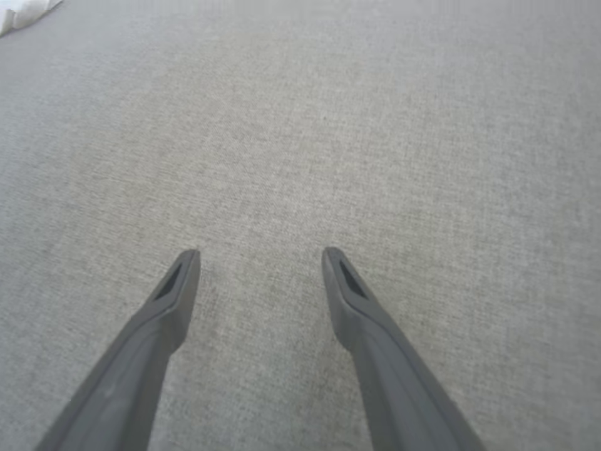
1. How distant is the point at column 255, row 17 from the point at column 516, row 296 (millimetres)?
231 mm
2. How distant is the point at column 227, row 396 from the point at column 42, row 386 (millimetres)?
70 mm
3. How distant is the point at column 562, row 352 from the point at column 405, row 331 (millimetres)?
44 mm
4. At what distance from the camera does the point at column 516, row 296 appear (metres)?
0.103 m
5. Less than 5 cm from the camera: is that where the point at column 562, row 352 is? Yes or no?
no
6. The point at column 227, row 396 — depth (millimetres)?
94 mm
